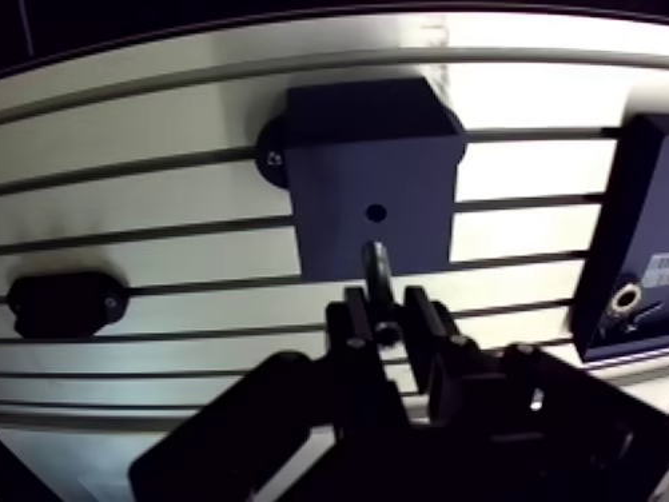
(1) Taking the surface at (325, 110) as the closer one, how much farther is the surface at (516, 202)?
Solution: roughly 9 cm
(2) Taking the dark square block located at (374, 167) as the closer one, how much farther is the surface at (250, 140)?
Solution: roughly 7 cm
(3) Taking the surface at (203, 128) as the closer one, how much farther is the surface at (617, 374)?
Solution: roughly 18 cm
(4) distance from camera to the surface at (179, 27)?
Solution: roughly 24 cm
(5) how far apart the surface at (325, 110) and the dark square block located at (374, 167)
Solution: roughly 4 cm
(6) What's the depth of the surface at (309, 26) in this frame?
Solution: roughly 24 cm
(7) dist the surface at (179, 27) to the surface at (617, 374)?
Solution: roughly 49 cm
